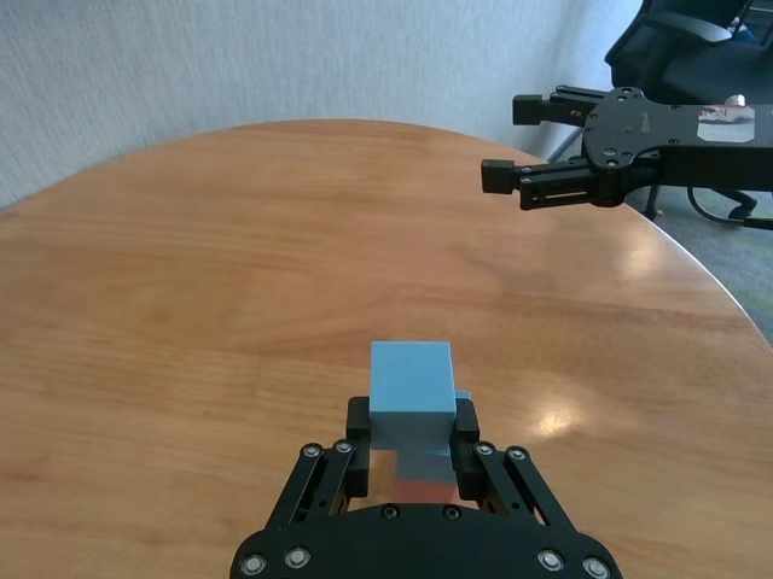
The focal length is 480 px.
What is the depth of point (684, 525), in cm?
22.2
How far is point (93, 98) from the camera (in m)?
0.413
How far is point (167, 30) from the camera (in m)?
0.439
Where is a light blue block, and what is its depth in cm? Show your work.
Position in the image: (412, 373)
Edge pixels: (412, 341), (412, 450)
Size in the image = 450 - 341 = 109 px
True size: about 4.1 cm
Distance = focal length * true size / size in the image = 480 * 4.1 / 109 = 18.1 cm
